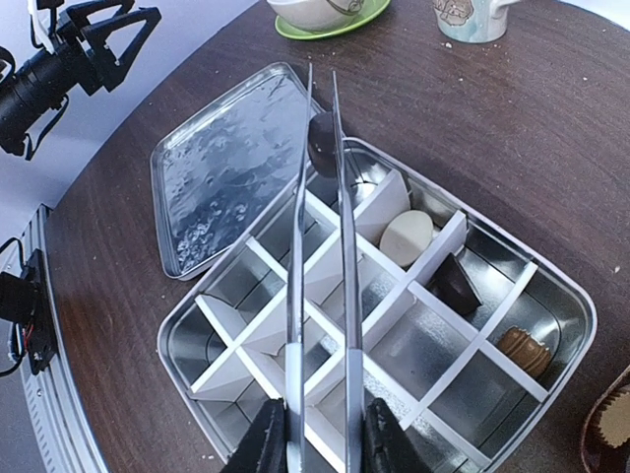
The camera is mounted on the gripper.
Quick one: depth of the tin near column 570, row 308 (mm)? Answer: About 133mm from the camera.
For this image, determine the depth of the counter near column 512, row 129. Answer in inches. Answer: Roughly 8.8in.
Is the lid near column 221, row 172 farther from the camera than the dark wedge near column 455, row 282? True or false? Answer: true
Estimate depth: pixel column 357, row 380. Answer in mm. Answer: Roughly 82mm from the viewpoint.
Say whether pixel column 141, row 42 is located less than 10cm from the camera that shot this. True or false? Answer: false
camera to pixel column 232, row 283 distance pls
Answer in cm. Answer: Roughly 20.6cm from the viewpoint.
